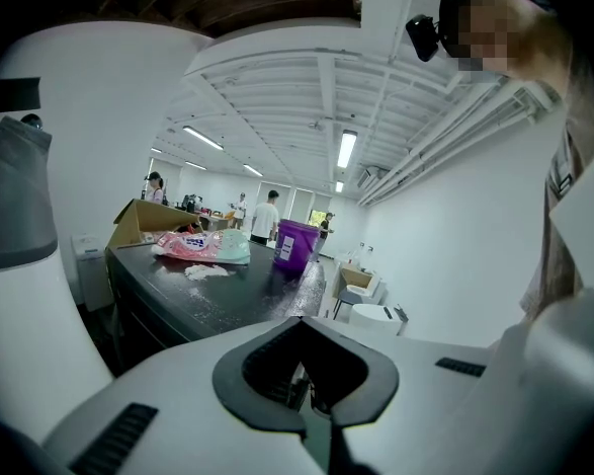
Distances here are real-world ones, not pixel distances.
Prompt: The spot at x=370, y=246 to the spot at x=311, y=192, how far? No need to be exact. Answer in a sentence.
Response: I'd say 2.3 m.

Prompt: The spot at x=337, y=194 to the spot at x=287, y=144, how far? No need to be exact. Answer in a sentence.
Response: I'd say 2.1 m.

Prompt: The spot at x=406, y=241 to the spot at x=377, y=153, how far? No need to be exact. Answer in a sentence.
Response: I'd say 1.7 m.

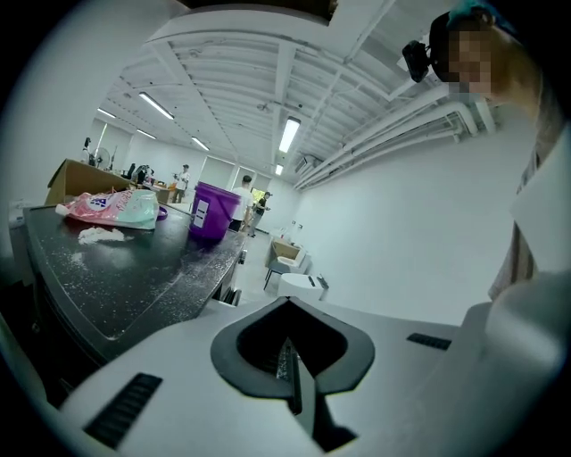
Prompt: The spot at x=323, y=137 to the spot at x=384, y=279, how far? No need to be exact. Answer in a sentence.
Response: I'd say 2.5 m.

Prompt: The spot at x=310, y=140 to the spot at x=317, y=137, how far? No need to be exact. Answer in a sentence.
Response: I'd say 0.2 m.

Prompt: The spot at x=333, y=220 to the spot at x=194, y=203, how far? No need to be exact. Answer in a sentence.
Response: I'd say 2.4 m.

